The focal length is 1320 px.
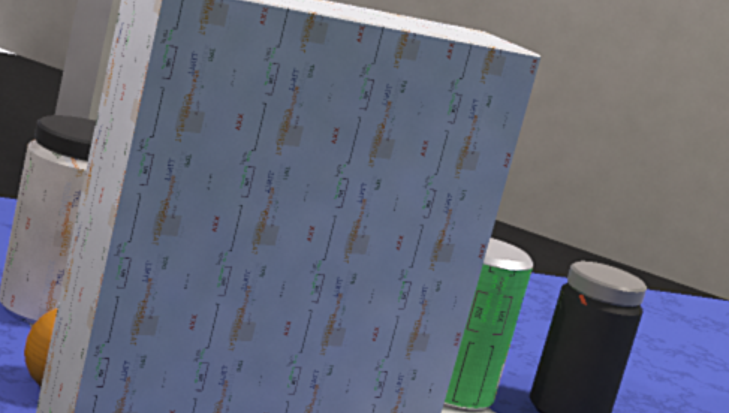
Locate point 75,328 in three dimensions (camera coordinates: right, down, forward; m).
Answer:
(-0.138, 0.058, 0.631)

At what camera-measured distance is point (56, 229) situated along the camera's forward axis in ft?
3.064

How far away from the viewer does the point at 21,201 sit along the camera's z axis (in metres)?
0.946

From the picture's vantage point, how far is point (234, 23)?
0.590m

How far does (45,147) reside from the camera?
3.050 feet

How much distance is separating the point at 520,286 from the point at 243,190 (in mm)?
409

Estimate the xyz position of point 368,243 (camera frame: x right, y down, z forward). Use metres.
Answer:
(0.002, 0.018, 0.660)

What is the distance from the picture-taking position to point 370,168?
64.6cm

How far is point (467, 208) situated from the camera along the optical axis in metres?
0.679

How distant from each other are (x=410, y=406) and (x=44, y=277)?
13.86 inches

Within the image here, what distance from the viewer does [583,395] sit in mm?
1014

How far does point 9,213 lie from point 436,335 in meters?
0.613

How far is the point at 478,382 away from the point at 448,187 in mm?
357

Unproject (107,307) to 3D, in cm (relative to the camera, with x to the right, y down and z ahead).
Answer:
(-11.9, 4.7, 60.9)

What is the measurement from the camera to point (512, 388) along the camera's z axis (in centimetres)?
107.9

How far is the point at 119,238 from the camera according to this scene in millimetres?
600
